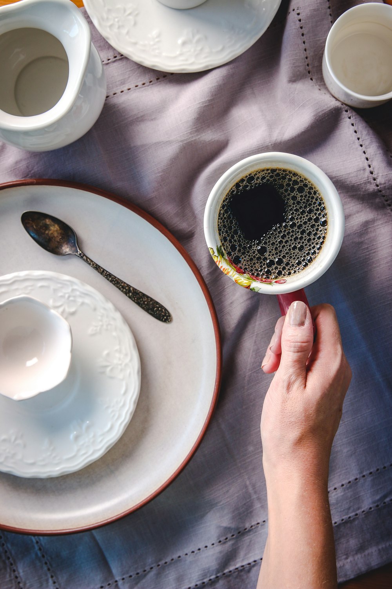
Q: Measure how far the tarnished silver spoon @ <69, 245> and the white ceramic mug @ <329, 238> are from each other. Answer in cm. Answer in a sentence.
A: The Euclidean distance from the tarnished silver spoon @ <69, 245> to the white ceramic mug @ <329, 238> measures 18.4 cm.
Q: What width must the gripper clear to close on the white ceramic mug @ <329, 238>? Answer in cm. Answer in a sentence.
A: The span of the white ceramic mug @ <329, 238> from edge to edge is 9.0 cm.
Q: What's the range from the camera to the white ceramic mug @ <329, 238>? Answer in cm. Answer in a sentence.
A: The camera sees the white ceramic mug @ <329, 238> at a depth of 40.0 cm.
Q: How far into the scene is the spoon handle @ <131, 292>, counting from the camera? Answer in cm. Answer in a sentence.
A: The spoon handle @ <131, 292> has a depth from the camera of 44.4 cm.
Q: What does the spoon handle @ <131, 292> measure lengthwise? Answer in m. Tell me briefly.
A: Tip to tip, the spoon handle @ <131, 292> measures about 0.083 m.
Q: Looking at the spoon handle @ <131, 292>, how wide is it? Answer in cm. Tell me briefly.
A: The spoon handle @ <131, 292> is roughly 0.8 cm across.
